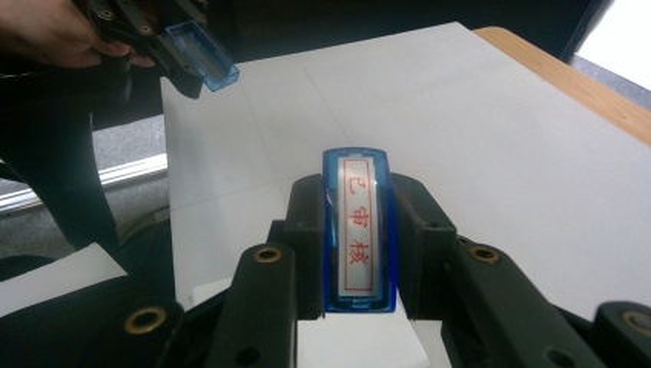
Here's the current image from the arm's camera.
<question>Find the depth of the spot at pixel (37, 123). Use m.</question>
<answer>Depth: 0.329 metres.</answer>
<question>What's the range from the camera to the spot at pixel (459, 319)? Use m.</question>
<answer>Around 0.069 metres.</answer>
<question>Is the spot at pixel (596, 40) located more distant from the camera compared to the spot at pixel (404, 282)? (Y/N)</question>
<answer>Y.</answer>
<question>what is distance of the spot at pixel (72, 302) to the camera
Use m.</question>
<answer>That's 0.268 metres.</answer>
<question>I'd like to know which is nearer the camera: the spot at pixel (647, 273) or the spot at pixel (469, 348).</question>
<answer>That would be the spot at pixel (469, 348).</answer>
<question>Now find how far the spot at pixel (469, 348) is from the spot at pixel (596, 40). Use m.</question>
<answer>Best guess: 2.097 metres.</answer>
